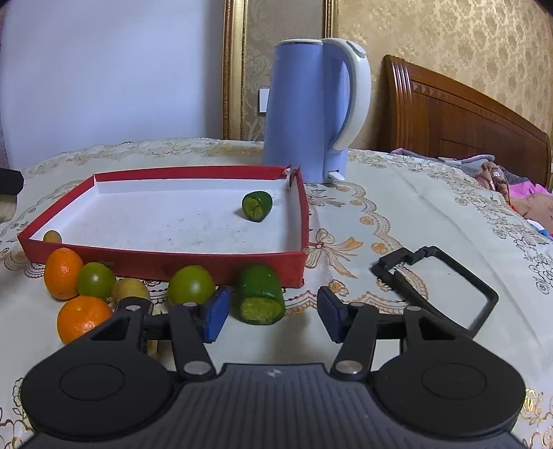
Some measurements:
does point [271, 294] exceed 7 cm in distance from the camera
yes
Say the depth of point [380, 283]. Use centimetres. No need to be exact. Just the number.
21
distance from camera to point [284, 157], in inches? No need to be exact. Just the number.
15
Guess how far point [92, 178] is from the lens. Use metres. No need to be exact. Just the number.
0.33
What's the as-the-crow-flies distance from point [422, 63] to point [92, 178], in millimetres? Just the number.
1286
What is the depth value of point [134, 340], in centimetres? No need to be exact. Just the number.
6
